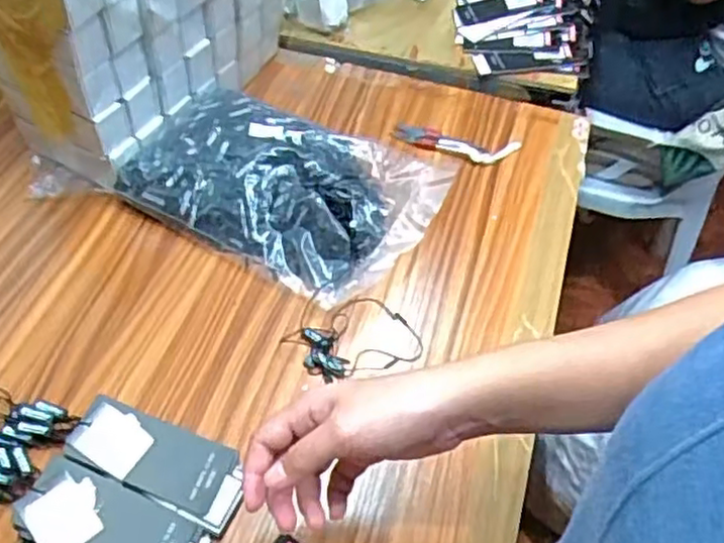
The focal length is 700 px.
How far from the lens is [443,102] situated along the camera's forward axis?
80.3cm

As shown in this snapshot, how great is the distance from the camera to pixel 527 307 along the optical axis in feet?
2.022

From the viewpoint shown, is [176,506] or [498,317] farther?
[498,317]

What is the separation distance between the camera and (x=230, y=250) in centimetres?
63.4

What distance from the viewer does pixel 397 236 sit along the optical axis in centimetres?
63.8

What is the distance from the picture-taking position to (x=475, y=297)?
2.041 ft

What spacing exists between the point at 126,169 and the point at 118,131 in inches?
1.36

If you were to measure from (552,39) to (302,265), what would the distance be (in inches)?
17.40

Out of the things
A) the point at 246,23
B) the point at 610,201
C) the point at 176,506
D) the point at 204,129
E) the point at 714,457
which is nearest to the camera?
the point at 714,457

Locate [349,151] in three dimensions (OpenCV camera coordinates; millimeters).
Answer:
(-12, -113, 663)

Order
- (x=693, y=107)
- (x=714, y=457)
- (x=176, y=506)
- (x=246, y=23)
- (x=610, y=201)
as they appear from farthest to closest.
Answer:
(x=610, y=201) → (x=693, y=107) → (x=246, y=23) → (x=176, y=506) → (x=714, y=457)

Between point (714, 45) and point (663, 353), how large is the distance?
1006mm

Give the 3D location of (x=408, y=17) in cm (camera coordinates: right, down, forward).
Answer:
(5.9, -32.2, 89.5)

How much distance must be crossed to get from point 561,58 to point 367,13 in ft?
0.799

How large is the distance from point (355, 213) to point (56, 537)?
1.154 feet

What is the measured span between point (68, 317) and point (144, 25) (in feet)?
0.861

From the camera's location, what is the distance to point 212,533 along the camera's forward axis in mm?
475

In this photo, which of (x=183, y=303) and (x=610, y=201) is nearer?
(x=183, y=303)

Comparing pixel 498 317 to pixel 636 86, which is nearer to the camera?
pixel 498 317

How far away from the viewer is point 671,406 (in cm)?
23.8

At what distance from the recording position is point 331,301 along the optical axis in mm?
597

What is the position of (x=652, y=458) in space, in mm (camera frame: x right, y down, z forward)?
(93, 60, 229)

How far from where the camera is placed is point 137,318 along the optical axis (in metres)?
0.607
